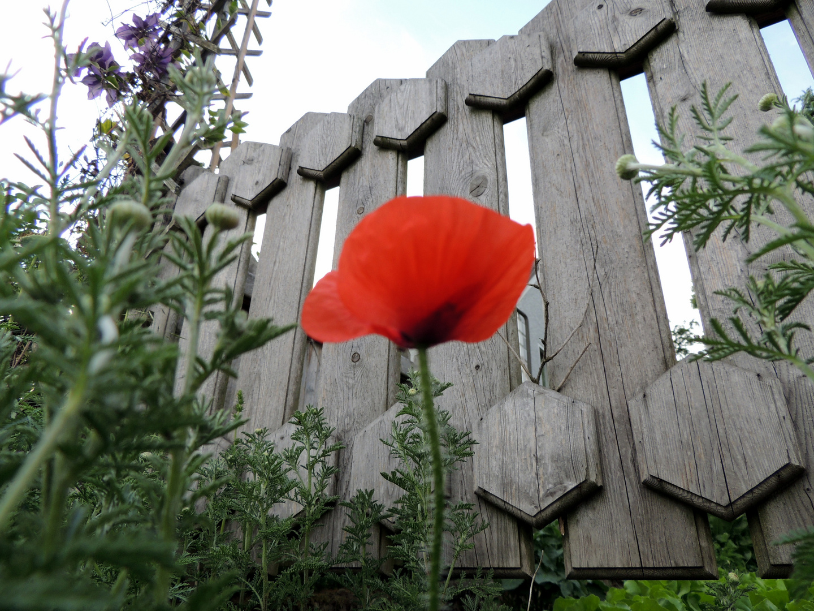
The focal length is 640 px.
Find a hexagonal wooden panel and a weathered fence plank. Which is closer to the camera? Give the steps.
Hexagonal wooden panel: at (715, 437), depth ≈ 63.1 cm
Weathered fence plank: at (481, 362), depth ≈ 81.9 cm
Depths: 63.1 < 81.9
Closer to the camera: hexagonal wooden panel
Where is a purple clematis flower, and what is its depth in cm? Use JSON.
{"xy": [101, 72], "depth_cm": 80.8}
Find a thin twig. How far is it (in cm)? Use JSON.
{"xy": [580, 319], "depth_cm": 77.0}
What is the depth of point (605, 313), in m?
0.755
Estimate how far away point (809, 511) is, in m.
0.579
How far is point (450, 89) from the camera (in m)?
1.039
